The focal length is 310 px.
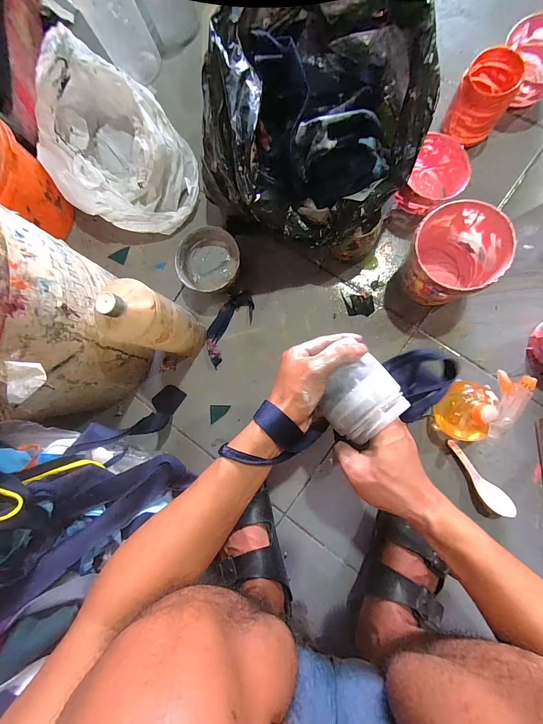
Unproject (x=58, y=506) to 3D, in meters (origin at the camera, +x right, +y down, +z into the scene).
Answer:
(-0.218, 0.148, 0.319)

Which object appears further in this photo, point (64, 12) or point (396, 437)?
point (64, 12)

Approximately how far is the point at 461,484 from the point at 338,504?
20.3cm

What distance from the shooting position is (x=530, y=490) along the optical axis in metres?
0.493

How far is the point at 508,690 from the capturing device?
7.42 inches

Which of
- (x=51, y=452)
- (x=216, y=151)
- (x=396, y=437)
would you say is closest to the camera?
(x=396, y=437)

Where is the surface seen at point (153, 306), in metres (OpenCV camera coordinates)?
(-0.150, -0.070, 0.396)

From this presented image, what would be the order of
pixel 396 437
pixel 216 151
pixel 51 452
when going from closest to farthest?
pixel 396 437 < pixel 51 452 < pixel 216 151

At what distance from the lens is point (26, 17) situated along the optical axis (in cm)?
65.1

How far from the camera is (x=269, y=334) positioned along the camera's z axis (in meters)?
0.580

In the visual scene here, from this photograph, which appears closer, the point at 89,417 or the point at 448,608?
the point at 448,608

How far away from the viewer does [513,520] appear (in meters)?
0.496

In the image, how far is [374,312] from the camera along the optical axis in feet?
1.762

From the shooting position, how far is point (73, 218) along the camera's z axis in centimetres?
64.9

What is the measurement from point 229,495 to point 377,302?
39.5 centimetres

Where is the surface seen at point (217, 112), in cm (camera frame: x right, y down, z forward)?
(-7.0, -32.4, 40.5)

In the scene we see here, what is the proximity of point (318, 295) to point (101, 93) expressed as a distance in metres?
0.559

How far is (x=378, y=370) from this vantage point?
33.5 cm

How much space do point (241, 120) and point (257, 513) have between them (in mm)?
562

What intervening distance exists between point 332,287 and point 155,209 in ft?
1.233

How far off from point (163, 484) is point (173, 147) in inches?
22.44

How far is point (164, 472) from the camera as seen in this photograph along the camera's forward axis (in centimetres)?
38.8

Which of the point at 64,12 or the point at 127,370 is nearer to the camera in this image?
the point at 127,370
